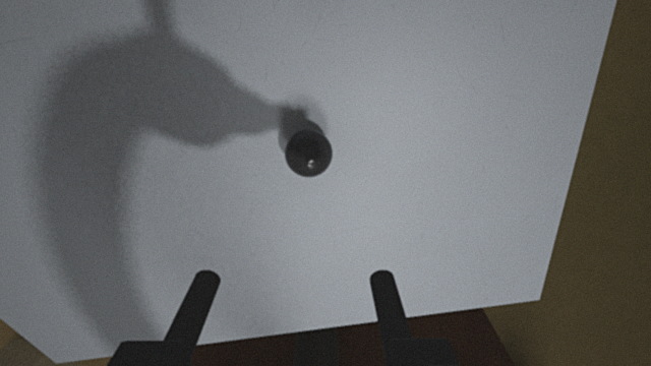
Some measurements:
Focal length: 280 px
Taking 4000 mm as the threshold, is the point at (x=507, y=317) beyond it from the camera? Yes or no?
No
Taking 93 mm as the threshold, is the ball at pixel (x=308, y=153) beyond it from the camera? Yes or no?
Yes
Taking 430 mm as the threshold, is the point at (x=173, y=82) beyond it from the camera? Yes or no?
No
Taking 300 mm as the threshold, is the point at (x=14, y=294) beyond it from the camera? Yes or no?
Yes
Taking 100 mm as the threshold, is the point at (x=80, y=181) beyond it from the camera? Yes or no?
Yes
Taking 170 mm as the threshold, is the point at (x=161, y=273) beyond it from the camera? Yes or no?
Yes
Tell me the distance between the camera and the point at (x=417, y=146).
Around 266 mm
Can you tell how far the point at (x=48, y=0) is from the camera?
Around 207 mm
